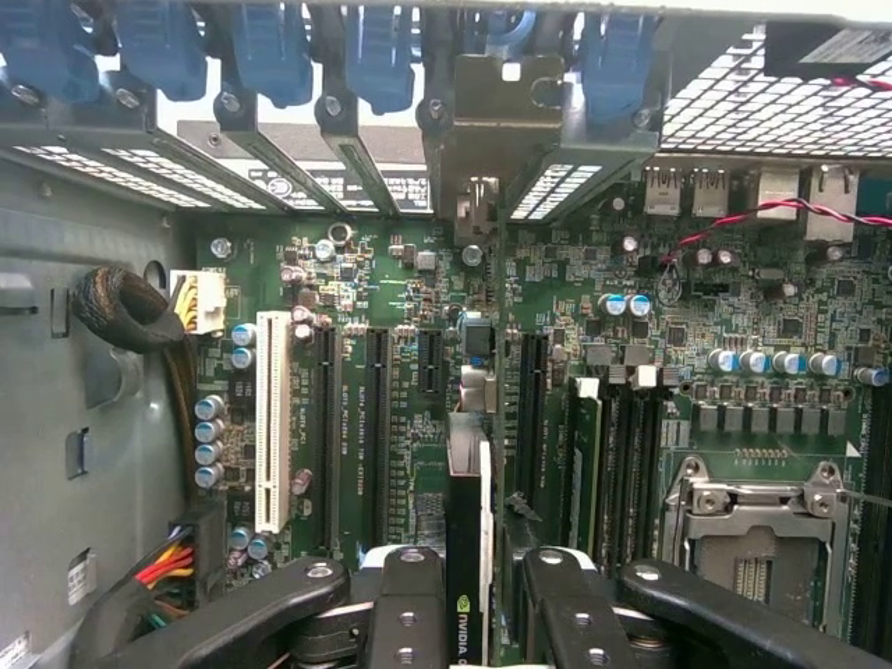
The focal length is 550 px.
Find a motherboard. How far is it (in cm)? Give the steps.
Position in the image: (671, 396)
Edges: (203, 442), (872, 401)
Size in pixels = √((872 − 203)² + (442 − 401)²) = 670 px
True size ≈ 27.2 cm
Depth = focal length × true size ÷ size in pixels = 550 × 27.2 ÷ 670 = 22.3 cm
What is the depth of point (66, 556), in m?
0.161
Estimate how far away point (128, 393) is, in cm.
18.5
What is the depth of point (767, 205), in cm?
16.8
